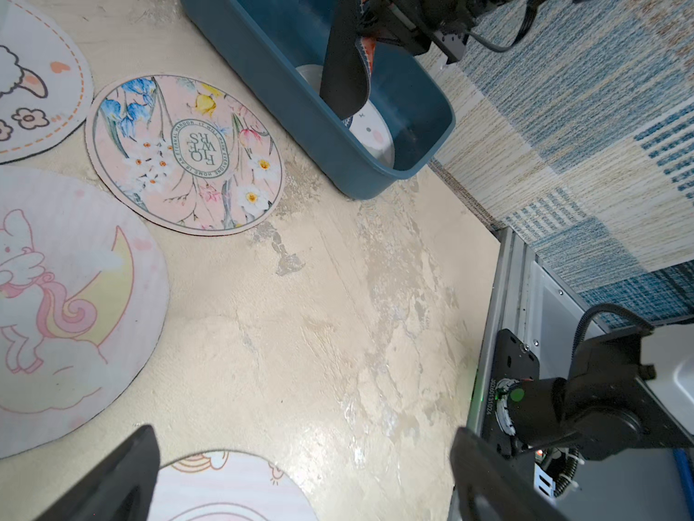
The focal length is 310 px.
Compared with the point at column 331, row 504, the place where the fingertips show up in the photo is higher.
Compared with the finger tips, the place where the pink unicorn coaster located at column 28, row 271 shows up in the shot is higher.
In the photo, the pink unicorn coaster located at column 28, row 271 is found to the left of the gripper.
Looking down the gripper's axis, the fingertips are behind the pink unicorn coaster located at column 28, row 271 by 114 mm.
